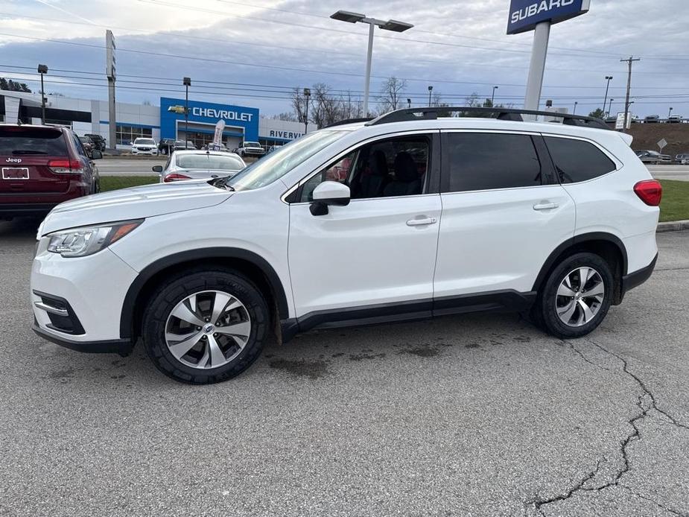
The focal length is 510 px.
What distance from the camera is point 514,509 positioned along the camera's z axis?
2.37 m

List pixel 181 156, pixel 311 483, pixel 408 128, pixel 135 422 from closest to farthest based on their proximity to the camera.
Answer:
pixel 311 483
pixel 135 422
pixel 408 128
pixel 181 156

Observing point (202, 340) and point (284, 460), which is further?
point (202, 340)

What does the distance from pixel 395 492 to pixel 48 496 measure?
1623mm

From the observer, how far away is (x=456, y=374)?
12.5 ft

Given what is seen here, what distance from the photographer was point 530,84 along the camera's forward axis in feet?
36.9

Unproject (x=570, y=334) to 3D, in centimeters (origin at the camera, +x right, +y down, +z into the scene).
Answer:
(200, 68, 452)

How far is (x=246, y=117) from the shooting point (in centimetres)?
6525

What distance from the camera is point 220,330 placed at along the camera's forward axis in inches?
136

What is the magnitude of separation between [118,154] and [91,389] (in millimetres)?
49420

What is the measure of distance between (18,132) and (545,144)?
7.24m

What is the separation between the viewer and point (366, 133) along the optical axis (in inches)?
150

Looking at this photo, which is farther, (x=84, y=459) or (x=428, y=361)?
(x=428, y=361)

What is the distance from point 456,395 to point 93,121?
70.0 meters

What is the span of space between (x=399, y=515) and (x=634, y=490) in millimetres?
1208

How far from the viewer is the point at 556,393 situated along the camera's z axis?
354 cm

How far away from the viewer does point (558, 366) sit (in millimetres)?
3984

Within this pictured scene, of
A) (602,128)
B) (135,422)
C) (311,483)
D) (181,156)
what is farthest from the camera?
(181,156)

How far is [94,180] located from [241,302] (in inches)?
306

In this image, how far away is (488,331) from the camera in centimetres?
475

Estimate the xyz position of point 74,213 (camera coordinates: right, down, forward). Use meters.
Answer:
(-1.81, -0.30, 3.41)

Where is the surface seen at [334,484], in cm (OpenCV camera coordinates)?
(-5, 111, 252)

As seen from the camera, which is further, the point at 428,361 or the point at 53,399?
the point at 428,361
